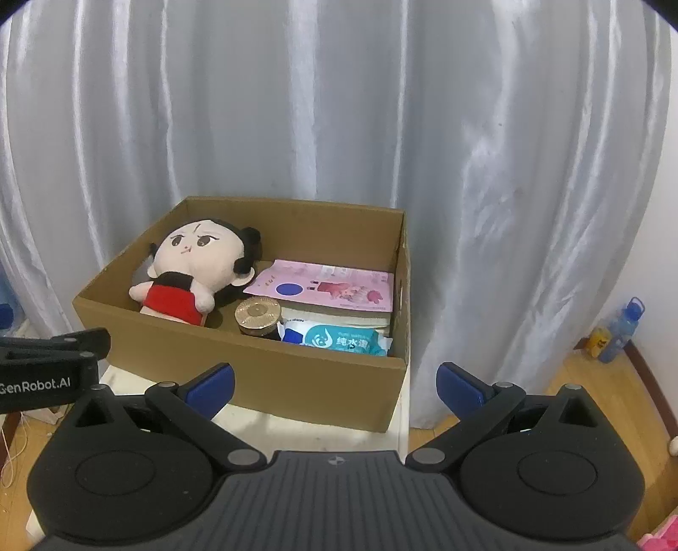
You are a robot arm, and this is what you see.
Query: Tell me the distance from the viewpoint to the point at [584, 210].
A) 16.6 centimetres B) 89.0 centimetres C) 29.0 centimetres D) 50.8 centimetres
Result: D
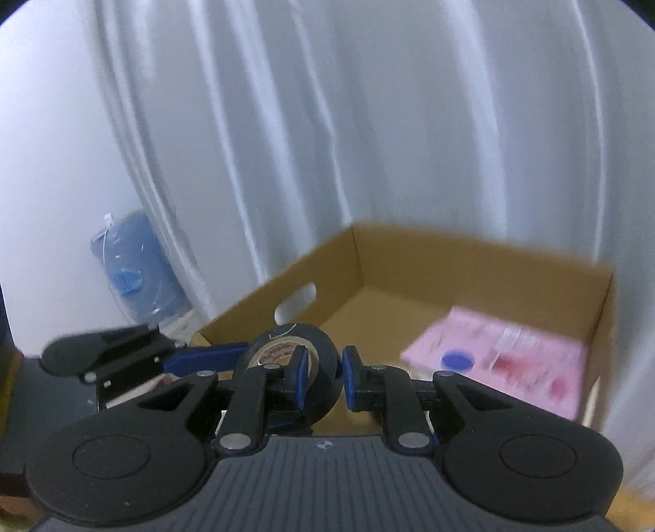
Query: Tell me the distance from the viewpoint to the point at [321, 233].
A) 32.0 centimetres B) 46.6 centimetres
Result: B
